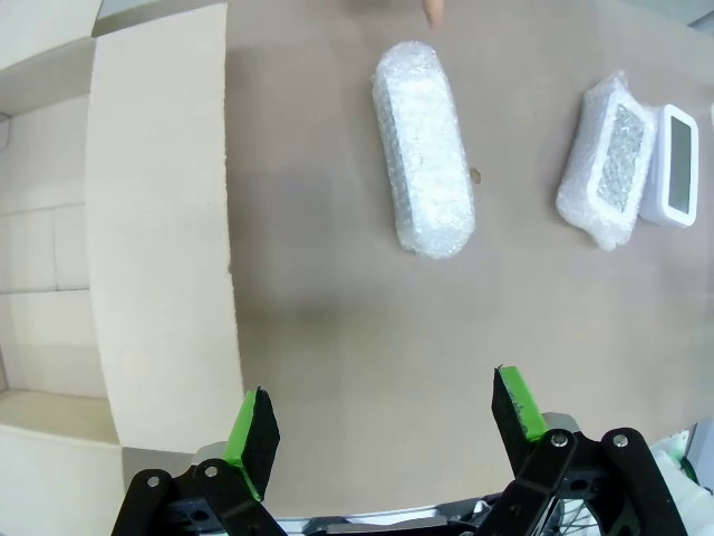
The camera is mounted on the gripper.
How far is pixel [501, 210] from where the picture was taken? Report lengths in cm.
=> 38.2 cm
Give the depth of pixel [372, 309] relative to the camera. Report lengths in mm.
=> 383 mm
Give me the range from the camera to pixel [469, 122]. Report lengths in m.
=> 0.373 m
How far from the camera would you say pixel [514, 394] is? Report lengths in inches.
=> 4.6 in
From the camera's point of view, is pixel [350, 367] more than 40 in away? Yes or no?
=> no
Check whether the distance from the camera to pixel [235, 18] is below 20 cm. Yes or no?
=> no
